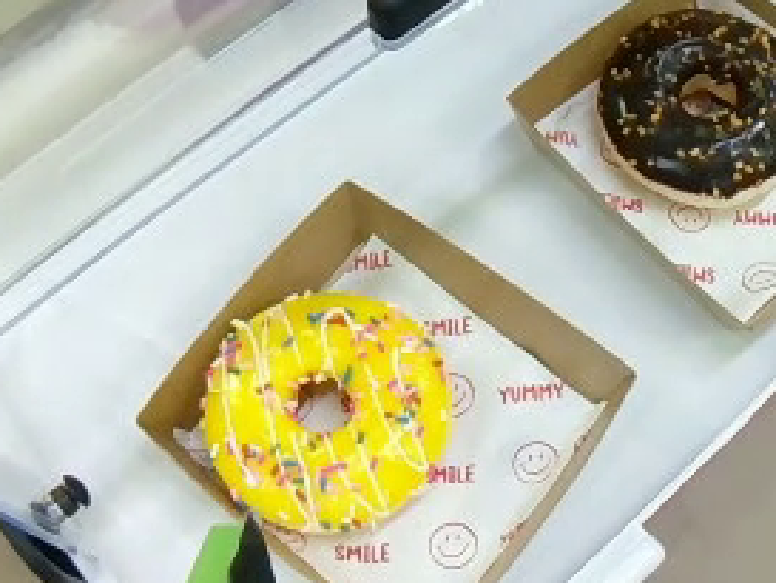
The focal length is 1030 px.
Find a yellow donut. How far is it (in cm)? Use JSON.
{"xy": [302, 479], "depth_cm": 35.3}
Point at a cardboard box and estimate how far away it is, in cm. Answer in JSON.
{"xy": [351, 214], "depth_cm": 41.3}
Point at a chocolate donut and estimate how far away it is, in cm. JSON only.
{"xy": [700, 95], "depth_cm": 43.7}
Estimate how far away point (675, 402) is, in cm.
39.9
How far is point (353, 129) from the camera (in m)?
0.458
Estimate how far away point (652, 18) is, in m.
0.465
